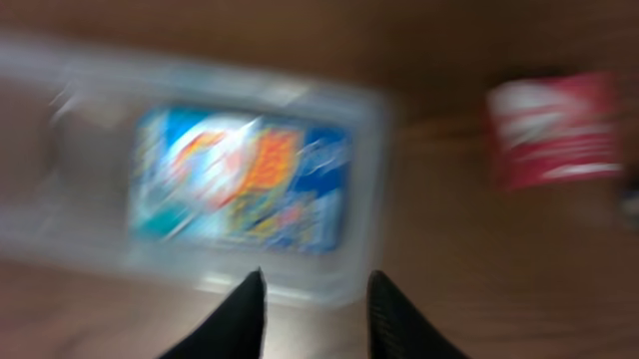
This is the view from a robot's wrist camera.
How far is the fingertip position from the packet @ (240, 179) in cm? Format: JSON
=> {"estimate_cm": 19.4}
